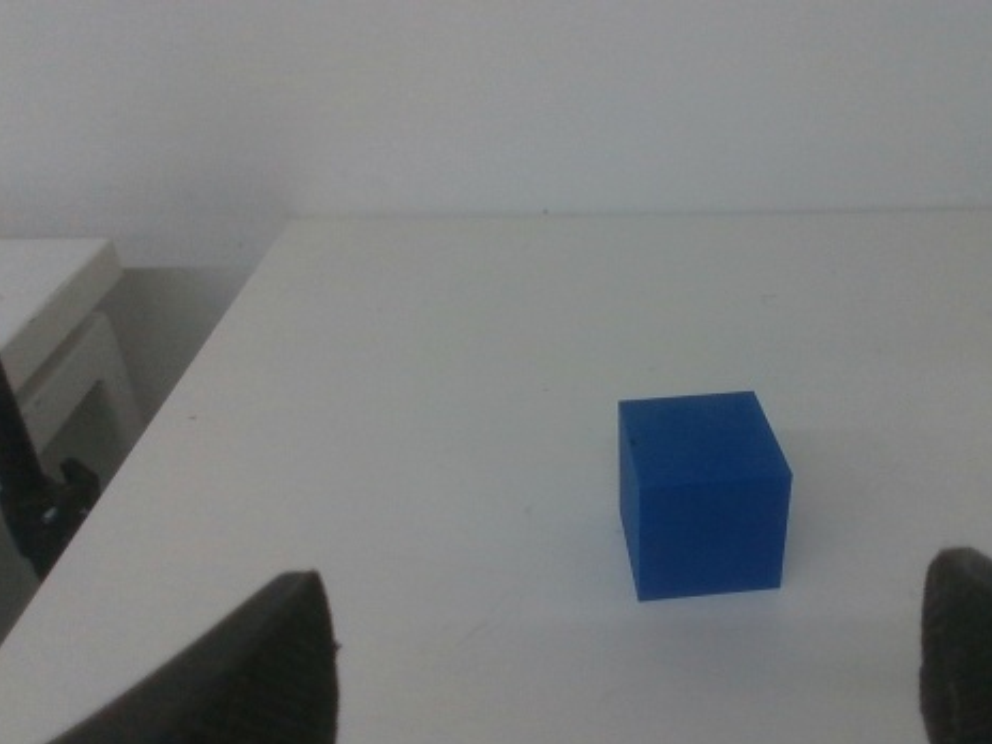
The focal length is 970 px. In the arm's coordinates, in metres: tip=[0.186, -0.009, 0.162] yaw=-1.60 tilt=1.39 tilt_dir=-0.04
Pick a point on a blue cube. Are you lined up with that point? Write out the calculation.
Blue cube: at (702, 460)
Spot straight below the gripper: below the picture
Error right in the picture ≈ 0.030 m
Error up in the picture ≈ 0.170 m
Picture right, in the arm's axes = (cos(yaw), sin(yaw)) = (cos(-1.60), sin(-1.60)) = (-0.029, -1.000)
Picture up, in the arm's axes = (-sin(yaw), cos(yaw)) = (1.000, -0.029)
Move = error right × picture right + error up × picture up = 0.030 × (-0.029, -1.000) + 0.170 × (1.000, -0.029) = (0.169, -0.035) m
Goal = tip + move = (0.186, -0.009) + (0.169, -0.035) = (0.355, -0.044) m
Distance to move = √(0.169² + (-0.035)²) = 0.173 m
Lined up (within 0.02 m)? 0.173 ≥ 0.02, so no
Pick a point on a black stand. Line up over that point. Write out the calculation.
Black stand: at (45, 505)
Spot straight below the gripper: below the picture
Error right in the picture ≈ -0.267 m
Error up in the picture ≈ 0.283 m
Picture right, in the arm's axes = (cos(yaw), sin(yaw)) = (cos(-1.60), sin(-1.60)) = (-0.029, -1.000)
Picture up, in the arm's axes = (-sin(yaw), cos(yaw)) = (1.000, -0.029)
Move = error right × picture right + error up × picture up = -0.267 × (-0.029, -1.000) + 0.283 × (1.000, -0.029) = (0.291, 0.259) m
Goal = tip + move = (0.186, -0.009) + (0.291, 0.259) = (0.477, 0.250) m
Distance to move = √(0.291² + 0.259²) = 0.390 m
Lined up to begin with (within 0.02 m)? 0.390 ≥ 0.02, so no
